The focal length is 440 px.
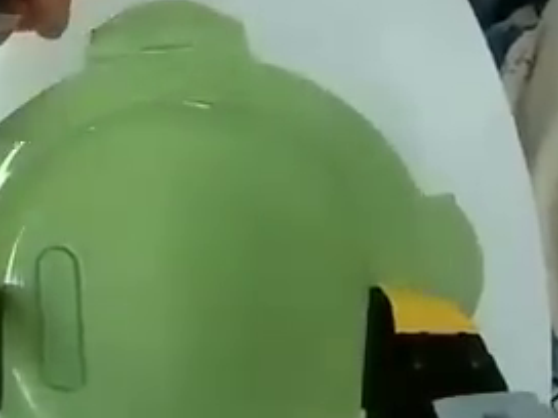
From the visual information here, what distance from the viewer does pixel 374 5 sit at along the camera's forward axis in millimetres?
240

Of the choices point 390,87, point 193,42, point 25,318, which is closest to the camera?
point 25,318

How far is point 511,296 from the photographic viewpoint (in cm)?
23.1

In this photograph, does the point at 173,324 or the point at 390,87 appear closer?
the point at 173,324

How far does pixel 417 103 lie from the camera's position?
23.4cm

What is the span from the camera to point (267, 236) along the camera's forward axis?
12.8cm

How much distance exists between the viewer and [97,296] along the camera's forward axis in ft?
0.38

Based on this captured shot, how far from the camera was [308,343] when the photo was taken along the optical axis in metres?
0.13

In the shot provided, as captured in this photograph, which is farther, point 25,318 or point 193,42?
point 193,42

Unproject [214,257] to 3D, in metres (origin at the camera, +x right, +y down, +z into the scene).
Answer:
(-0.018, 0.014, 0.124)

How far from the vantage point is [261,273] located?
4.97 inches

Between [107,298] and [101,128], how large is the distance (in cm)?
5.1

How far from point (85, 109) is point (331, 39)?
0.509 ft

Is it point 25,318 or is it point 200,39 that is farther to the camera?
point 200,39

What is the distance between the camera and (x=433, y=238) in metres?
0.14

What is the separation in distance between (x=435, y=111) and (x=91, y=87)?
0.19 m

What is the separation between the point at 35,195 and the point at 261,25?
0.517 feet

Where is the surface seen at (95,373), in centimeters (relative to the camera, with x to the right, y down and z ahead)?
(-5.0, 5.1, 11.3)

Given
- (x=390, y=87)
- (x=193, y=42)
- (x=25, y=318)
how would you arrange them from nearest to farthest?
(x=25, y=318)
(x=193, y=42)
(x=390, y=87)

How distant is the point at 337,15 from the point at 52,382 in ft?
0.75

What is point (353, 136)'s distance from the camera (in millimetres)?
137

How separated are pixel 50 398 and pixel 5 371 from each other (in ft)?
0.05

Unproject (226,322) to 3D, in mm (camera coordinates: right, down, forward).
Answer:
(-14, 33, 122)
